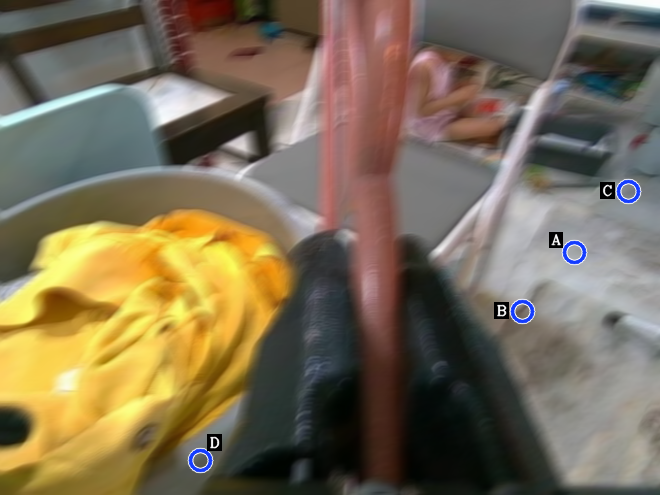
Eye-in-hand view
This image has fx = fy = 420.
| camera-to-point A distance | 118.5 centimetres |
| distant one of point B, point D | point B |
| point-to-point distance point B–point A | 30.1 centimetres |
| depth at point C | 139.1 centimetres |
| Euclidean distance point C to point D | 160.3 centimetres |
